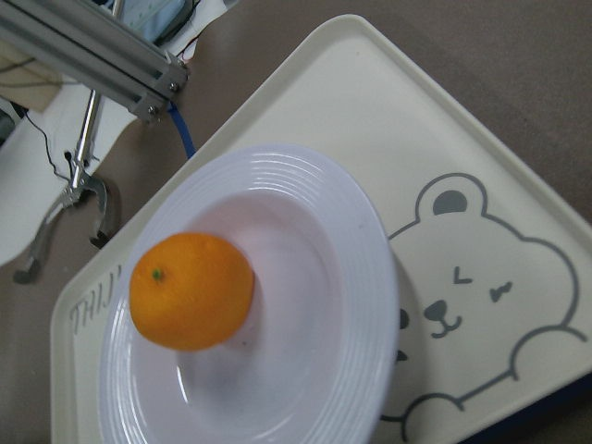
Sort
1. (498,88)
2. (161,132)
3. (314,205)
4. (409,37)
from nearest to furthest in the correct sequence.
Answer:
1. (314,205)
2. (498,88)
3. (409,37)
4. (161,132)

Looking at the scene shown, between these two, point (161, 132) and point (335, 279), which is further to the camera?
point (161, 132)

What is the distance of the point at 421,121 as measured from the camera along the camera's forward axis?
0.794 feet

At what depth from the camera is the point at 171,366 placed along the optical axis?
10.02 inches

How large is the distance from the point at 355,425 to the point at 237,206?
13.3 centimetres

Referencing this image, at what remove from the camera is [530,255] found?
0.185 meters

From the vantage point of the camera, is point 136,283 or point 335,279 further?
point 136,283

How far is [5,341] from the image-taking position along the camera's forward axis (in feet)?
1.578

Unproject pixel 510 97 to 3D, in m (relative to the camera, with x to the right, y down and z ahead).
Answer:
(0.109, -0.063, 0.217)

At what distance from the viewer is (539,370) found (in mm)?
169

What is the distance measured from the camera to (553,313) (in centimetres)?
17.3

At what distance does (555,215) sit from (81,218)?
44.1 cm

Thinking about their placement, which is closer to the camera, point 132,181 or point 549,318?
point 549,318

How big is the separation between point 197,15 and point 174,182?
1.373 ft

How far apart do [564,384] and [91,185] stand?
44.5 cm

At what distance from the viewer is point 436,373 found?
0.193 m

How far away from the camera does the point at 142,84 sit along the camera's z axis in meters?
0.403

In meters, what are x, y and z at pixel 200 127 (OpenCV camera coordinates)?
(-0.086, -0.083, 0.381)

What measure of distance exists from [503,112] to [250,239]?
5.98 inches

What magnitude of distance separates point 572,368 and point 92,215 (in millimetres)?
434

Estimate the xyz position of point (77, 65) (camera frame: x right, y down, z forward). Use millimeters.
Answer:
(-186, -132, 361)

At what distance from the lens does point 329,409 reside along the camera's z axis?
0.160m

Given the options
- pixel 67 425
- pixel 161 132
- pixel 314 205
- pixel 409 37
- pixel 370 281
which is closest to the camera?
pixel 370 281
